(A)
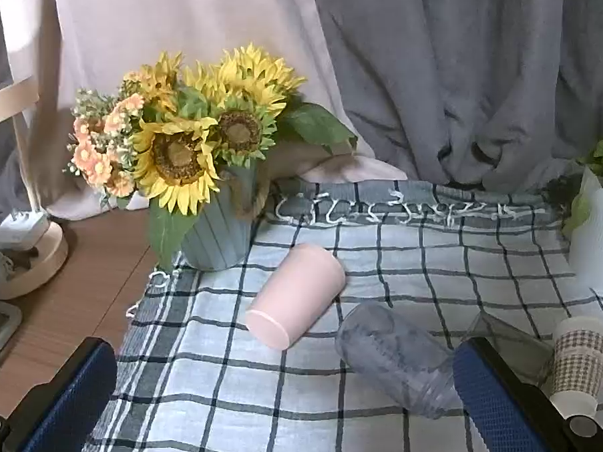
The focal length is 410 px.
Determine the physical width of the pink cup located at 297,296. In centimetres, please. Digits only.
7
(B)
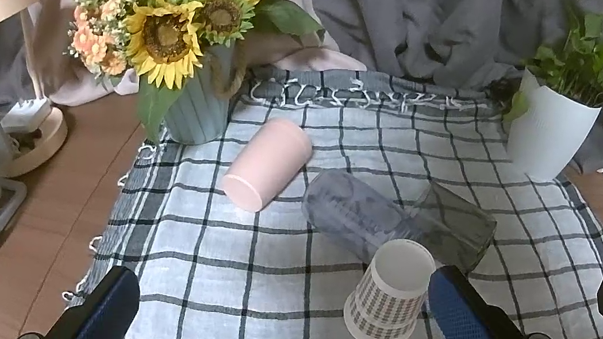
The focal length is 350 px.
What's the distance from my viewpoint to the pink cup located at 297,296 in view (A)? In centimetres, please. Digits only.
41
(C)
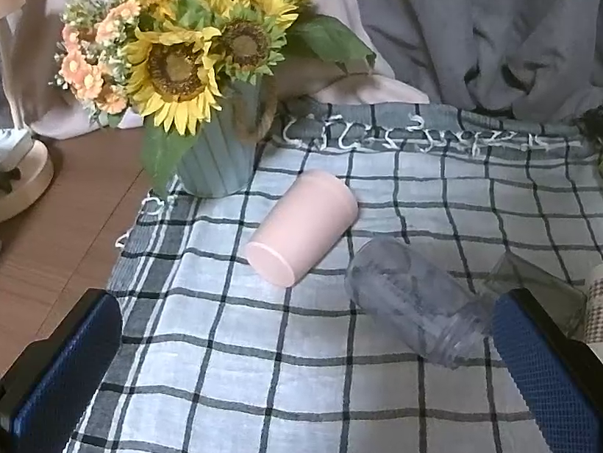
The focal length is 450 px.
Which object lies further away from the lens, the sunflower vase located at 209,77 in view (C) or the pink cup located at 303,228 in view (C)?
pink cup
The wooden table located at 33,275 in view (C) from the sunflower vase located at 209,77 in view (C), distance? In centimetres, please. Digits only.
31
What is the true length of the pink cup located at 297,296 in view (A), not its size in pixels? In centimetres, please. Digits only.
12
